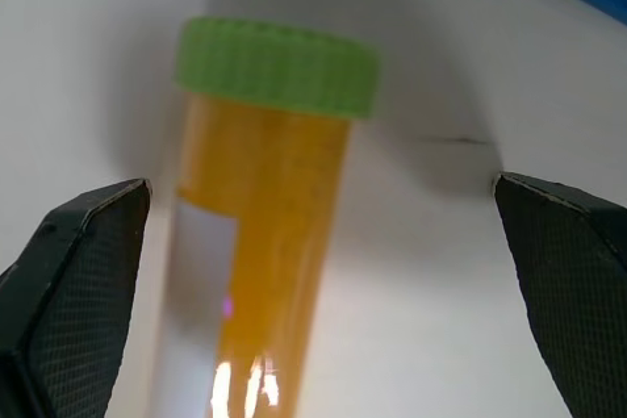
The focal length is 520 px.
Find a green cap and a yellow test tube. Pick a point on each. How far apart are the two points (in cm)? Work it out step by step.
Green cap: pixel (259, 63), depth: about 7.5 cm
Yellow test tube: pixel (278, 95), depth: about 7.5 cm
Offset in the image plane: about 0.5 cm
Depth offset = 7.5 - 7.5 = 0.0 cm
Distance = sqrt(offset in the image plane^2 + depth offset^2) = sqrt(0.5^2 + 0.0^2) = 0.5 cm
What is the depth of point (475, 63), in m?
0.100
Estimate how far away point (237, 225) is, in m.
0.081
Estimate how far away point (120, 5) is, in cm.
10.3
